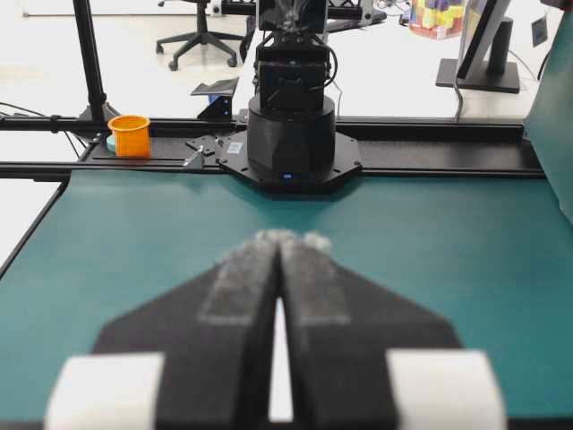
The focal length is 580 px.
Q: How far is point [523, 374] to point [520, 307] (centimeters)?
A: 10.0
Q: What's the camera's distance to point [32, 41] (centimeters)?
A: 351.8
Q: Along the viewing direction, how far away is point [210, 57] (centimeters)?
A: 353.7
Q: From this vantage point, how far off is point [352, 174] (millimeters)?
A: 834
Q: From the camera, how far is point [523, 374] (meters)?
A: 0.518
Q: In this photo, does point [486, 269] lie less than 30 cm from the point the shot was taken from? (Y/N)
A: N
